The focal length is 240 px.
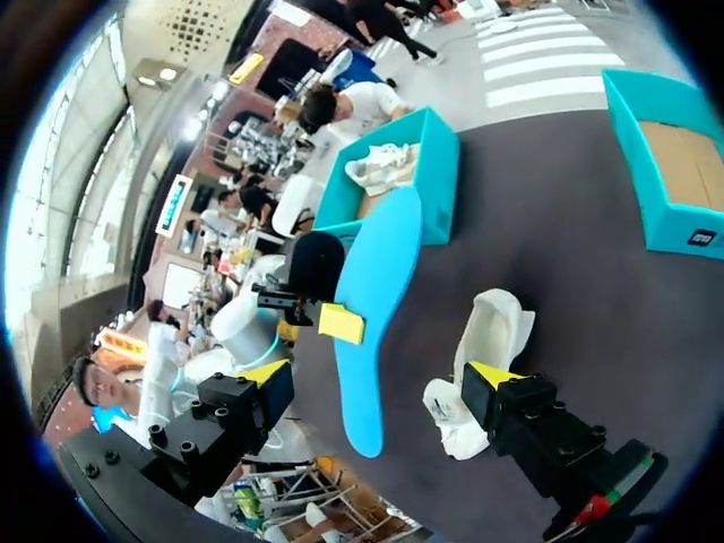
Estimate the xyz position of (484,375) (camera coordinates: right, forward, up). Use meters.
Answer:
(0.045, 0.089, -0.041)

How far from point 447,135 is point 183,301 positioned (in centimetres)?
672.1

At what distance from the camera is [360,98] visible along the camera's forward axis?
1096mm

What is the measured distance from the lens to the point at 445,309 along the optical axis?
1.504 ft

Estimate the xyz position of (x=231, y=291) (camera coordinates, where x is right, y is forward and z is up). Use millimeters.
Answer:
(-1741, 2447, -153)

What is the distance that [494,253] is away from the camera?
16.05 inches

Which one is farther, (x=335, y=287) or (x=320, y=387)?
(x=320, y=387)

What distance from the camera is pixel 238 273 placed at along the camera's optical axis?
2.258m

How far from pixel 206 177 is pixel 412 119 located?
659.4 cm

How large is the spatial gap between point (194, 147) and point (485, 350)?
23.075 feet

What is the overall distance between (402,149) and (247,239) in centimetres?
245.5

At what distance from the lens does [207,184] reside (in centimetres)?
474.4

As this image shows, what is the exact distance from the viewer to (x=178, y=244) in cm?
467.1

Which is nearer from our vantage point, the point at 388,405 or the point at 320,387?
the point at 388,405

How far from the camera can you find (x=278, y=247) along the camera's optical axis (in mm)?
2592

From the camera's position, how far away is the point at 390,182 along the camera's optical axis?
61.2cm

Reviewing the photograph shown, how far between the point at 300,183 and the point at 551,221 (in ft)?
4.898

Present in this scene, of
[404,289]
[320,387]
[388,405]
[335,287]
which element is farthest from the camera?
[320,387]

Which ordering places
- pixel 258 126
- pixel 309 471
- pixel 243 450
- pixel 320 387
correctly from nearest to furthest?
1. pixel 243 450
2. pixel 320 387
3. pixel 309 471
4. pixel 258 126

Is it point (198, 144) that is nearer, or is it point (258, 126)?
point (258, 126)

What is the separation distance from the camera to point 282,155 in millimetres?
3935

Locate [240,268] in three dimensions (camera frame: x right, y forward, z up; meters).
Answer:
(-1.470, 2.245, 0.104)

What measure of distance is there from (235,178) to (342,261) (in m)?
4.032
